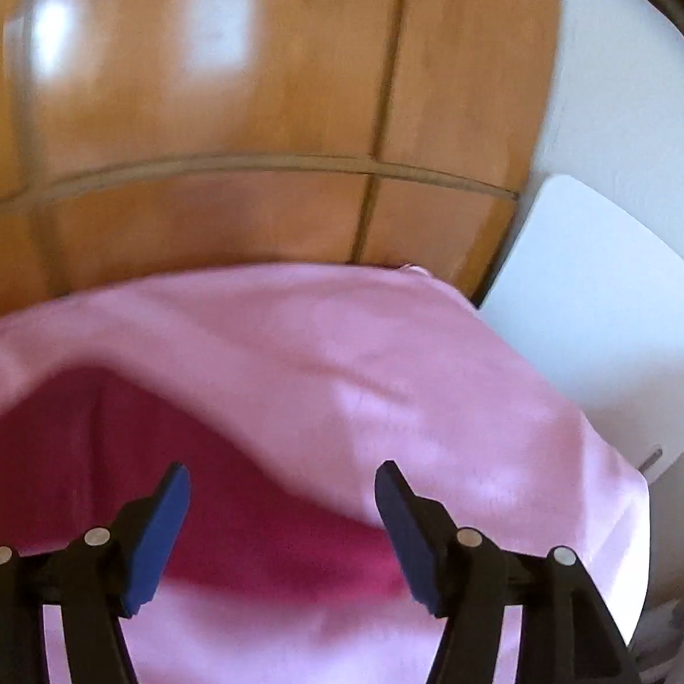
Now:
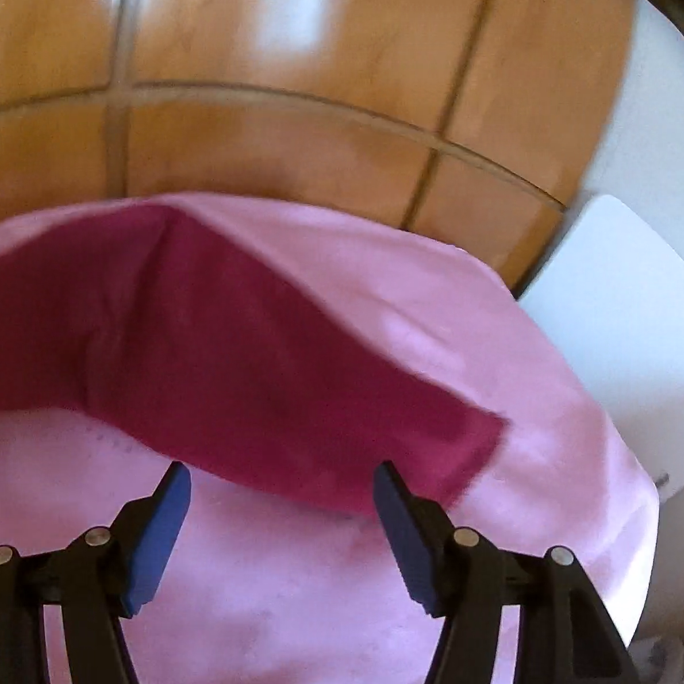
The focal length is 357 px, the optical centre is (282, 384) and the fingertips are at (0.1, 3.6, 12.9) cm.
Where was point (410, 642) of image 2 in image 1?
out of view
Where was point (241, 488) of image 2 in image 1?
[217, 600]
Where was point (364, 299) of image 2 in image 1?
[312, 374]
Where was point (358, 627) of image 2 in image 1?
out of view
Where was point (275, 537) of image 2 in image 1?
[253, 632]
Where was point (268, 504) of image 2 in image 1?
[242, 606]
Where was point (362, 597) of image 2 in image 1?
[337, 670]
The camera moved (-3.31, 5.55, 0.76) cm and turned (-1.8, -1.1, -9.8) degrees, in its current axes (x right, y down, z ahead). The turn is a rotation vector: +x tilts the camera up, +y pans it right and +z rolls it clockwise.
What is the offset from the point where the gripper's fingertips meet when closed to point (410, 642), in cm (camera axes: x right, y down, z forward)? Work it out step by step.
In image 1: out of view, so can't triangulate
Depth ~ 13.8 cm
Right of the camera ~ 6.5 cm
Down from the camera ~ 13.2 cm
From the fingertips = (right, down, depth) - fingertips = (6.5, 13.2, 13.8) - (0.1, 3.6, 12.9) = (6.4, 9.6, 0.9) cm
Is that point where the fingertips would close? no
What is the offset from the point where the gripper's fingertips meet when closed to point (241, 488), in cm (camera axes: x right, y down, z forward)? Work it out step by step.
In image 1: (217, 600)
Lens distortion: too large to triangulate
Depth ~ 17.5 cm
Right of the camera ~ -2.1 cm
Down from the camera ~ 5.3 cm
From the fingertips = (right, down, depth) - fingertips = (-2.1, 5.3, 17.5) - (0.1, 3.6, 12.9) = (-2.2, 1.7, 4.6) cm
Is that point where the fingertips would close? no
